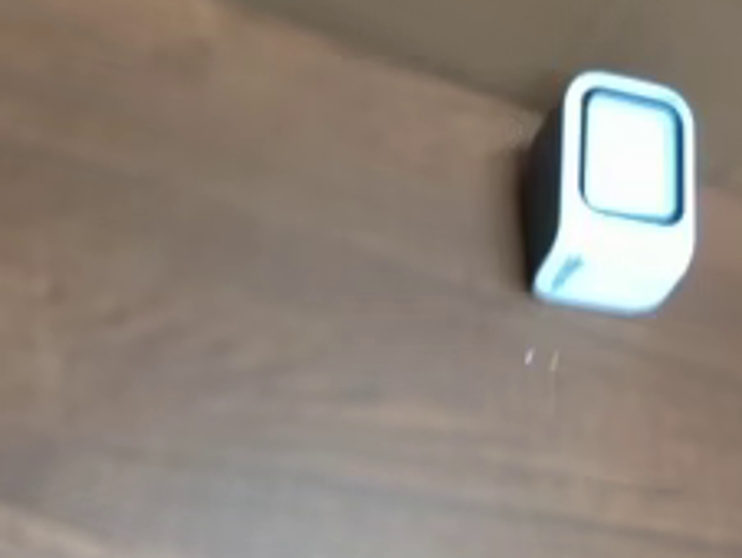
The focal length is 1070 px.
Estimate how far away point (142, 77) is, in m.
0.675
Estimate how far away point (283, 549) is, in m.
0.530
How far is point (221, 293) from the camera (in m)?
0.602
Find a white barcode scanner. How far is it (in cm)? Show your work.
Pixel: (609, 165)
Endpoints: (609, 73), (609, 310)
Apparent span = 310 - 73 = 237 px
Physical span ≈ 14.7 cm
Distance from the camera = focal length × physical span / apparent span = 1070 × 14.7 / 237 = 66.4 cm
